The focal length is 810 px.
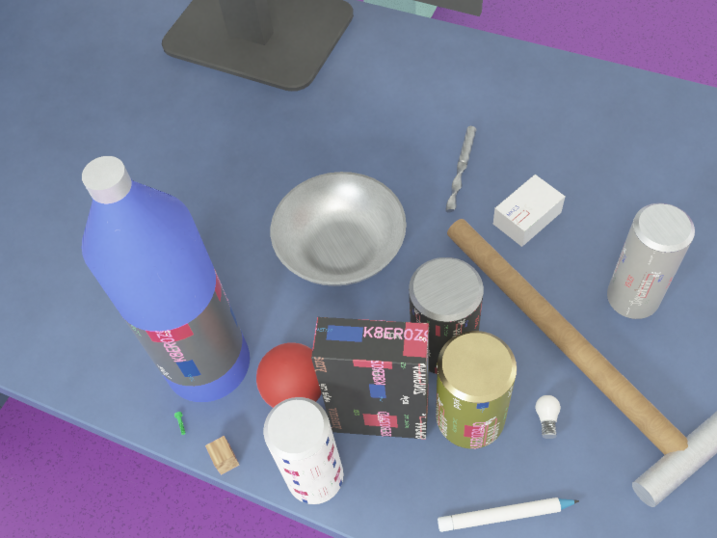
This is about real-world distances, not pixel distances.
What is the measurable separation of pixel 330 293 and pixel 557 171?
0.982 feet

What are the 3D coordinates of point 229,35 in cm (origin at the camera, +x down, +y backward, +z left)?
(-30.7, -106.3, 16.9)

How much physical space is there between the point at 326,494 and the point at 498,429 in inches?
6.58

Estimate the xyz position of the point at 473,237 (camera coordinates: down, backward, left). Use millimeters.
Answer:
(-33, -853, -122)

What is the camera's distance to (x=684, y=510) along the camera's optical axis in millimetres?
716

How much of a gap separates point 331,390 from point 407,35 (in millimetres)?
556

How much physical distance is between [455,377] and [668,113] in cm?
49.0

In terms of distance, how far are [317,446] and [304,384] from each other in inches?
4.61

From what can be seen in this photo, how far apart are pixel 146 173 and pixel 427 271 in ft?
1.36

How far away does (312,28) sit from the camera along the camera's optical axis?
1.06 metres

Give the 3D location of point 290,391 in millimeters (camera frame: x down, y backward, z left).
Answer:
(113, -744, 63)

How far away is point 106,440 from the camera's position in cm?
158.2

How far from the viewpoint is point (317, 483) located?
0.69 metres

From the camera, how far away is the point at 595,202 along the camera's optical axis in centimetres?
89.6

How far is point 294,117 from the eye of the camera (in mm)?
995

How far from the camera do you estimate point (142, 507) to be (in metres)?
1.51

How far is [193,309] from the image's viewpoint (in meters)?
0.67

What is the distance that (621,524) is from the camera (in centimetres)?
71.4
